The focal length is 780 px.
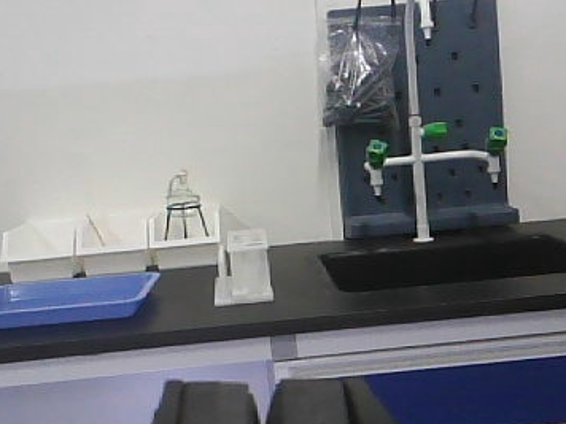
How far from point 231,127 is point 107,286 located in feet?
1.858

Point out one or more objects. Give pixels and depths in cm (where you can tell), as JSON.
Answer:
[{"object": "rack", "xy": [244, 270], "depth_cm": 132.6}, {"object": "tray", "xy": [51, 300]}]

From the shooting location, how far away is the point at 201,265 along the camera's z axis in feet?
5.603

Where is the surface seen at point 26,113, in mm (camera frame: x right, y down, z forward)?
(-606, -233, 1863)

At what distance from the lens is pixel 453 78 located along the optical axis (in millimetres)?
1872

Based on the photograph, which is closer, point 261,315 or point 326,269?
point 261,315

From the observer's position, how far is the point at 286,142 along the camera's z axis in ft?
6.238

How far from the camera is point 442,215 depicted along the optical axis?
1.850 metres

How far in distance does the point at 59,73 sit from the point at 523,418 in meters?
1.269

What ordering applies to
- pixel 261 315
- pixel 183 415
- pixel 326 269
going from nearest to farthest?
pixel 183 415 < pixel 261 315 < pixel 326 269

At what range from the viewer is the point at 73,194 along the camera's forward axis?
6.202 ft

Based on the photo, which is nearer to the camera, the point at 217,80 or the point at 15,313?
the point at 15,313

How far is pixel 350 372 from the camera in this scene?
1.219 meters

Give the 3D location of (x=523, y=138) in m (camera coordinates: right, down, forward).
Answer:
(0.586, -0.177, 1.946)

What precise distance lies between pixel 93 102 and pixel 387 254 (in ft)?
2.552

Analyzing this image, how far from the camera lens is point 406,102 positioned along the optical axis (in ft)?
6.107

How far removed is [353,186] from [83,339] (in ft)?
2.925

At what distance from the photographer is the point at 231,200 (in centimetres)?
191.1
